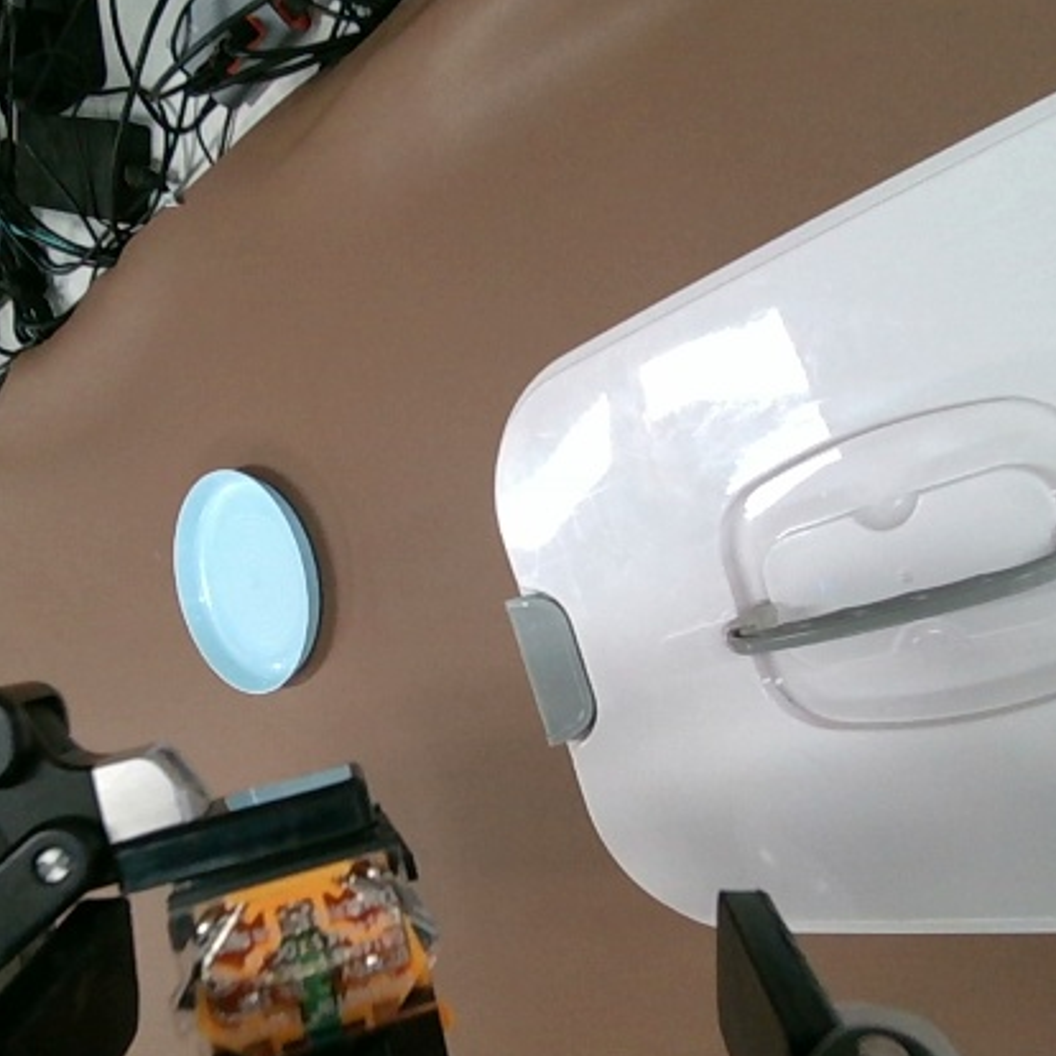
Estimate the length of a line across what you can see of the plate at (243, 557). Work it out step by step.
Real span ≈ 18.2 cm
Edges: (236, 474), (258, 692)
Span in the image = √((258 - 236)² + (692 - 474)²) = 219 px
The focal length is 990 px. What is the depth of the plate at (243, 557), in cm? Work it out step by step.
Depth = focal length × real span / span in the image = 990 × 18.2 / 219 = 82.3 cm
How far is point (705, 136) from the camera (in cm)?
50.5
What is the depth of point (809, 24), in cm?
46.2
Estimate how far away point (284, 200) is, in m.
0.725
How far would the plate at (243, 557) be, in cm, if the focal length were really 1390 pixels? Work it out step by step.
Depth = focal length × real span / span in the image = 1390 × 18.2 / 219 = 115.5 cm
